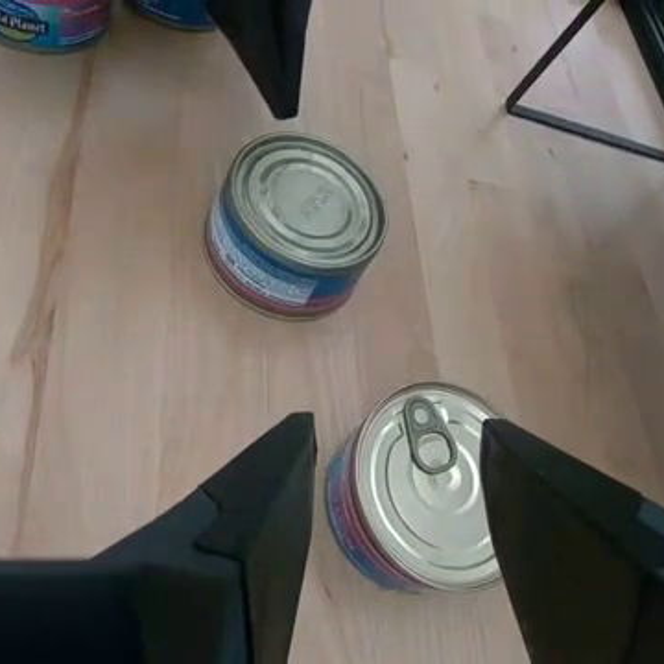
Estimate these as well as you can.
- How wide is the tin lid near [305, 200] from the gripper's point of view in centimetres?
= 7.7
